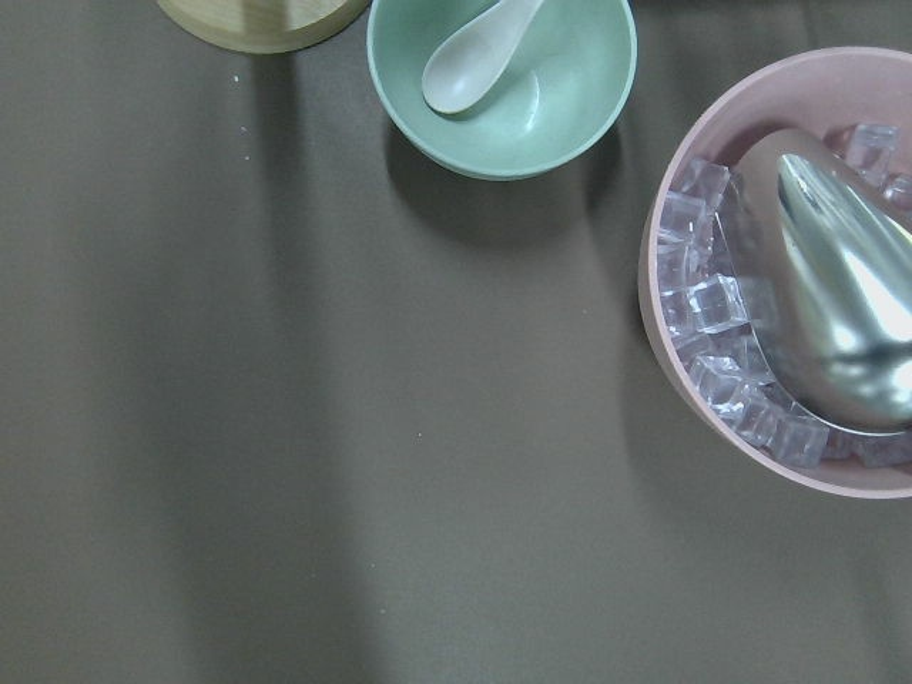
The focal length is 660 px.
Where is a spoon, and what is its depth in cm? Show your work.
Pixel: (470, 60)
Opposite edges: (461, 28), (503, 71)
Apparent span = √((503 − 461)² + (71 − 28)²) = 60 px
Real span ≈ 3.3 cm
Depth = focal length × real span / apparent span = 660 × 3.3 / 60 = 36.3 cm
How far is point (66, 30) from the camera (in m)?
0.374
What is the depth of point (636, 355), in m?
0.372
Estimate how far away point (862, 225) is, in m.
0.297
